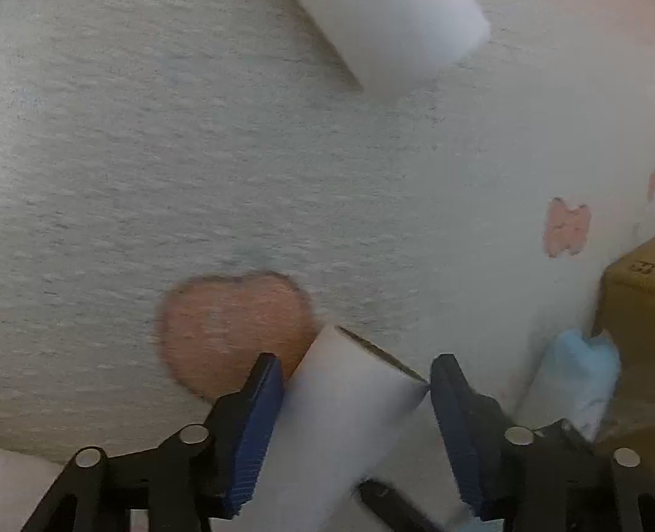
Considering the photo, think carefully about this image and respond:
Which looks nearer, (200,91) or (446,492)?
(200,91)

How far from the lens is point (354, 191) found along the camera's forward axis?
0.144m

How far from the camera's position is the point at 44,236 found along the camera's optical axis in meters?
0.096

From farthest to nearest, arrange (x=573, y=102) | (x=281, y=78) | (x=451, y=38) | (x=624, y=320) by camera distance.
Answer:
1. (x=624, y=320)
2. (x=573, y=102)
3. (x=281, y=78)
4. (x=451, y=38)

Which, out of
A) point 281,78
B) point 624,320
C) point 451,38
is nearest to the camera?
point 451,38

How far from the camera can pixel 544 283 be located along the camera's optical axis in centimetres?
21.4

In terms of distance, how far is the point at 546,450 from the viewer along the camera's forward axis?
2.55 inches

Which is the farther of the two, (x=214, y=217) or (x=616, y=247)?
(x=616, y=247)

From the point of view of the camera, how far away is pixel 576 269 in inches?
9.04

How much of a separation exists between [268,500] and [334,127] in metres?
0.141

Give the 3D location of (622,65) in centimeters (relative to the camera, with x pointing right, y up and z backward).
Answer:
(24.2, 17.2, -20.8)

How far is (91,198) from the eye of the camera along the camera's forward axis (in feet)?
0.330

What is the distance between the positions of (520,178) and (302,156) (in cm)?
12.5

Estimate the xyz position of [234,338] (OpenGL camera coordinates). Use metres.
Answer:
(-0.035, -0.027, -0.137)

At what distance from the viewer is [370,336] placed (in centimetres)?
16.4

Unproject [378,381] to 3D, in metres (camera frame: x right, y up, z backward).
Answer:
(0.016, -0.037, -0.116)

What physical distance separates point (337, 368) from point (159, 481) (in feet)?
0.227

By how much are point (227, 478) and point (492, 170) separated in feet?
0.566

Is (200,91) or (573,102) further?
(573,102)

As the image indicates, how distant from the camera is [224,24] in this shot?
4.10 inches

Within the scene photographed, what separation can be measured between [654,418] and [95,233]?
363 millimetres

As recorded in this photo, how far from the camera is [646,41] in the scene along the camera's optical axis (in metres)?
0.211

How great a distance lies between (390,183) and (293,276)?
0.177 ft
